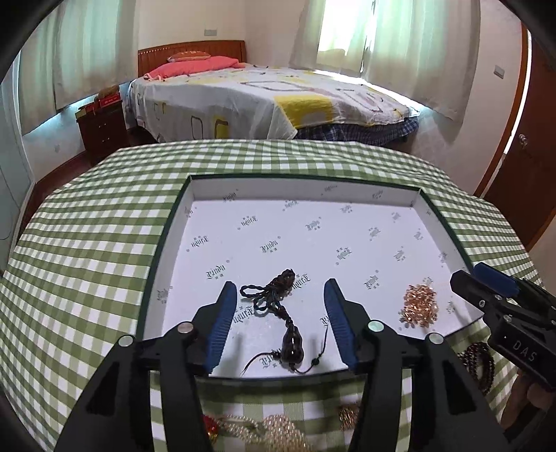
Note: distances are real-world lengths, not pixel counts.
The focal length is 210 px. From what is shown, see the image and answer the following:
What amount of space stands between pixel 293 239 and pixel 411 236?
16.3 cm

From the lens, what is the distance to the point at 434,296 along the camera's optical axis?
17.3 centimetres

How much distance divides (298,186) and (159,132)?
123.5 centimetres

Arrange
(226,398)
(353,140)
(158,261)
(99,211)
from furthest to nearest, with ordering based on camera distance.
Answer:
(353,140) > (99,211) > (158,261) > (226,398)

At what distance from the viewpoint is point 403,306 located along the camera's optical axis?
17.8 cm

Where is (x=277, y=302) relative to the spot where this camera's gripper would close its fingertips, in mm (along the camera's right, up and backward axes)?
(-3, -23, -40)

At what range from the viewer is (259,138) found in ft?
1.674

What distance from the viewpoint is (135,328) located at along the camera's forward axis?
13.9 cm

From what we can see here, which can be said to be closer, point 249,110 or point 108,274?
point 108,274

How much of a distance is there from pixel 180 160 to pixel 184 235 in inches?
7.27

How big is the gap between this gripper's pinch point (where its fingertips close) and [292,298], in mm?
54

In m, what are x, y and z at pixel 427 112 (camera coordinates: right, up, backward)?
(1.135, 0.937, -1.163)

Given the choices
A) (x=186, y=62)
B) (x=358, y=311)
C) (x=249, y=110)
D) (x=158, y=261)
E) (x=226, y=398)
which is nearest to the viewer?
(x=358, y=311)

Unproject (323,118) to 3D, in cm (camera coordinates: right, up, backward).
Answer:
(12.4, 33.6, -55.6)

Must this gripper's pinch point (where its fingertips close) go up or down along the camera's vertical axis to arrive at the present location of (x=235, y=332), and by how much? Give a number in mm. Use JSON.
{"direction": "down", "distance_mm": 44}

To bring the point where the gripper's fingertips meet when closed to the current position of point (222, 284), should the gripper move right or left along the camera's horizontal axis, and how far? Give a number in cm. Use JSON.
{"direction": "left", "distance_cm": 5.2}

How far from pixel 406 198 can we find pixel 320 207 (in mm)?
145

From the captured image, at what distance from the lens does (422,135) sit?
1.298 metres

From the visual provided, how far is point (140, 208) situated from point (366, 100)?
111.2 centimetres

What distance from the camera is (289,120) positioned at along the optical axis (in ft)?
1.570

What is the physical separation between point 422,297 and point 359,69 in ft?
6.242

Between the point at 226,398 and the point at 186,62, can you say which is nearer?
the point at 226,398

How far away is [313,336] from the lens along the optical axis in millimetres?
156

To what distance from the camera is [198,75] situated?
3.803 feet

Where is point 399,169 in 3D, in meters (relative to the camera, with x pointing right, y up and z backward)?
(0.283, 0.152, -0.438)

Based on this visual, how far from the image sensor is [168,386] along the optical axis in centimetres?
4.5

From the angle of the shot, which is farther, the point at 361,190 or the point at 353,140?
the point at 353,140
